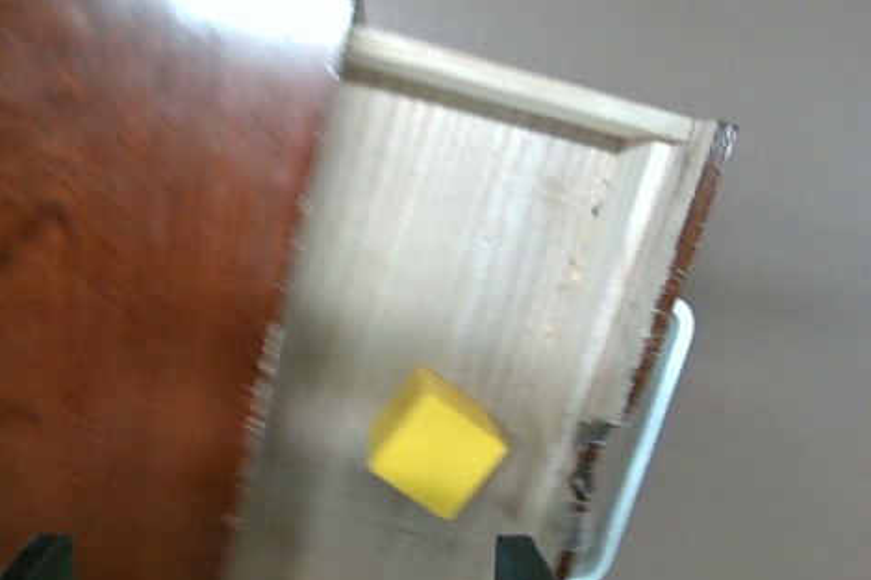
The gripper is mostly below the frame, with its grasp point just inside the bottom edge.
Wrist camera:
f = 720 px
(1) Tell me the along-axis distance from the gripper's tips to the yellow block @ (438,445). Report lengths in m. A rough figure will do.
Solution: Around 0.18 metres forward.
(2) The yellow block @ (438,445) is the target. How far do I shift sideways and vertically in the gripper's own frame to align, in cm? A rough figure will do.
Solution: Move the gripper 6 centimetres right and 3 centimetres down.
